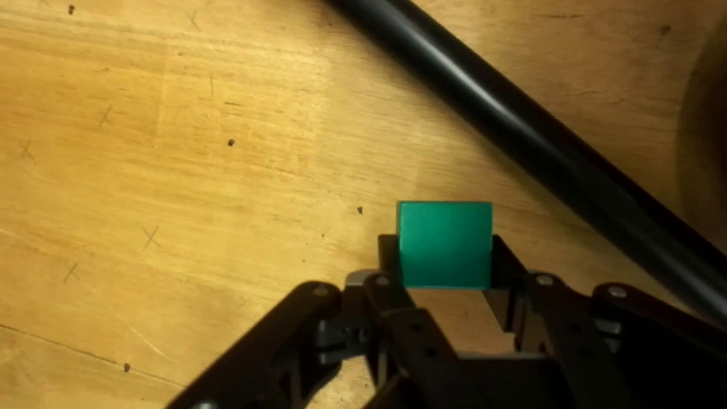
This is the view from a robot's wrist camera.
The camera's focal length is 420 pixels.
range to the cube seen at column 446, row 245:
14 centimetres
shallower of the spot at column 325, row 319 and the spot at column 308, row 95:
the spot at column 325, row 319
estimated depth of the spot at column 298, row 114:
25 centimetres
